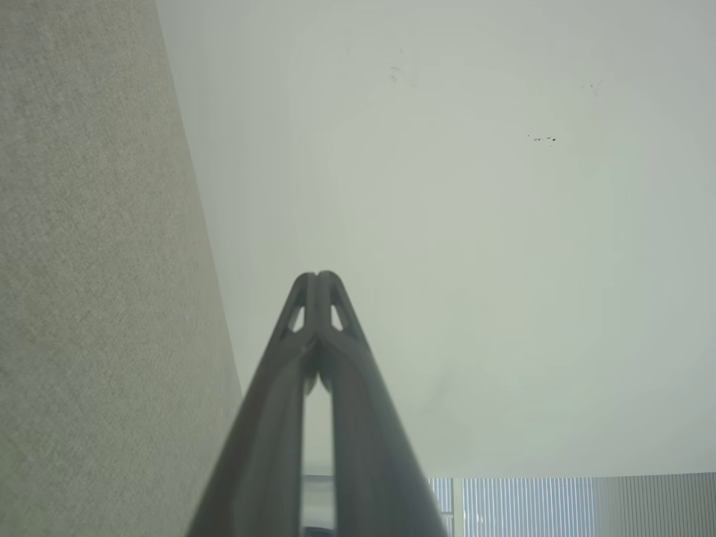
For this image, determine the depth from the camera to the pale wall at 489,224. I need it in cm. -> 69 cm.
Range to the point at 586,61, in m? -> 0.54 m.
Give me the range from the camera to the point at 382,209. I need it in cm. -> 66 cm.
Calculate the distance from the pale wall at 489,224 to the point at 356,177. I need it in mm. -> 266 mm.
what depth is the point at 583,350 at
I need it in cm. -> 83 cm.
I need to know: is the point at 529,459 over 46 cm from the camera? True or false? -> True.
